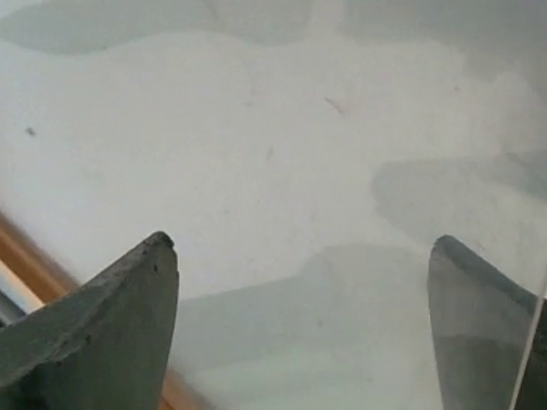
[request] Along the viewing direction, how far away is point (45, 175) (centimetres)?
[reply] 36.9
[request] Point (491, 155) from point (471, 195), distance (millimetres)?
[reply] 13
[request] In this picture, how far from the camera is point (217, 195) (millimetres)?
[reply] 249
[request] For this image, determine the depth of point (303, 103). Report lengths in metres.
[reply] 0.194
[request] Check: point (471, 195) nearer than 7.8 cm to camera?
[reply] no
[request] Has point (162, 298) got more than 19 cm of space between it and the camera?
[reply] no
